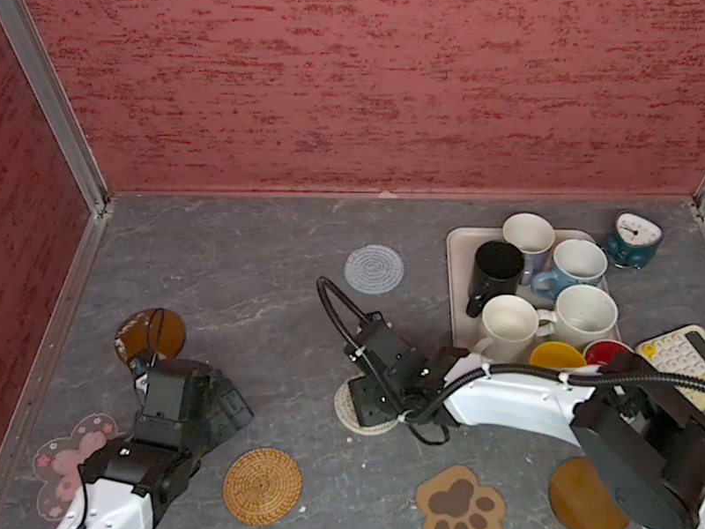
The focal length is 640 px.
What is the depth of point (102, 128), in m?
1.160
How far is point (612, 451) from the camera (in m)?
0.508
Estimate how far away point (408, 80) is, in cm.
105.5
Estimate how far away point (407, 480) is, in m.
0.890
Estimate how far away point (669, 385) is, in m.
0.544
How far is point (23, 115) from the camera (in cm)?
102.8
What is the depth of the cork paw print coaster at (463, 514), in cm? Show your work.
Opposite edges: (423, 514), (503, 514)
Physical size ≈ 10.8 cm
Size in pixels = 503 - 423 = 80 px
Depth = focal length * physical size / size in pixels = 640 * 10.8 / 80 = 86.4 cm
